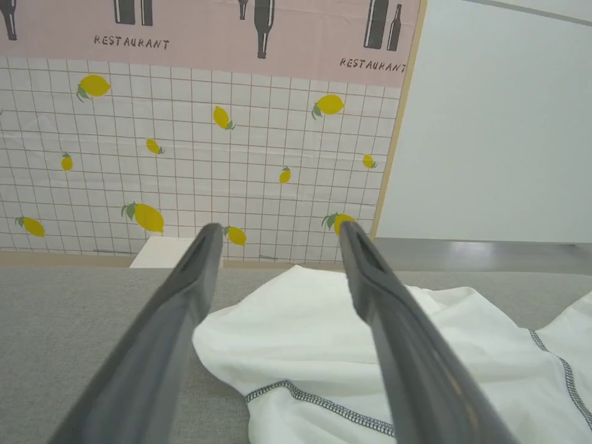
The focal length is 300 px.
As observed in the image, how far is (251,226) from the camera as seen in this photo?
35.94 inches

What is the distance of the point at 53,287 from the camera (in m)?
0.33

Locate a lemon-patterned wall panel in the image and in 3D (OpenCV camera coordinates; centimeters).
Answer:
[155, 135], at (-37.4, -22.9, 76.1)

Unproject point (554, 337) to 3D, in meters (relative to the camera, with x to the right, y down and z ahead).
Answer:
(0.284, 0.127, 0.350)

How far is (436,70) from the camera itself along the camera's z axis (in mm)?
967

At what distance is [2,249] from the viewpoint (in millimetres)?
827

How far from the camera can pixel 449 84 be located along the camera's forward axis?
3.254 feet

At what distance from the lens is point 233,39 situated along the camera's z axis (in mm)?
697

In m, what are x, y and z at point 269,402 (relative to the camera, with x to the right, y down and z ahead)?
(-0.020, 0.134, 0.224)

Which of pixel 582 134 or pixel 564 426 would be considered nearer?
pixel 564 426

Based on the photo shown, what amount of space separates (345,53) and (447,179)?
62.8 centimetres

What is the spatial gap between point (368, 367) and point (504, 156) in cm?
117.8

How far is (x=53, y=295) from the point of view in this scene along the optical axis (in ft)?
1.02

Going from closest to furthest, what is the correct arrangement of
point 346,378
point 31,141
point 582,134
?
point 346,378, point 31,141, point 582,134

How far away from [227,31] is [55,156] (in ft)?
1.84

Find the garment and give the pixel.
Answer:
(464, 351)

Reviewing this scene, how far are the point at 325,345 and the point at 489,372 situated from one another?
0.14m

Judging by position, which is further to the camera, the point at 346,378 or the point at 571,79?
the point at 571,79

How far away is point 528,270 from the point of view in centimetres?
126.3
